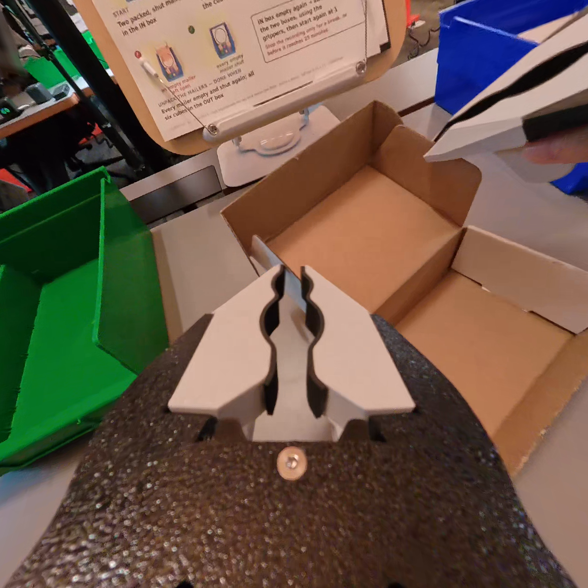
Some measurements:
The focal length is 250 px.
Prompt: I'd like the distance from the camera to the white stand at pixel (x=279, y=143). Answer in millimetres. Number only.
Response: 431

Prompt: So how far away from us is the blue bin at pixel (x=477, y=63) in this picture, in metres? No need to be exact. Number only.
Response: 0.30

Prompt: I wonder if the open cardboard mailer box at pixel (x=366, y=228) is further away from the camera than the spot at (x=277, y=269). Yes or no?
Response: Yes.

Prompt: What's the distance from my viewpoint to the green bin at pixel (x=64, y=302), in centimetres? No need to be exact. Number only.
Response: 35

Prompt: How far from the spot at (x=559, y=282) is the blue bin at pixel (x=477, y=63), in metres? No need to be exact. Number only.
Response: 0.30

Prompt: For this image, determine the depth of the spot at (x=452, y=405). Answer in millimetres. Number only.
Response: 65

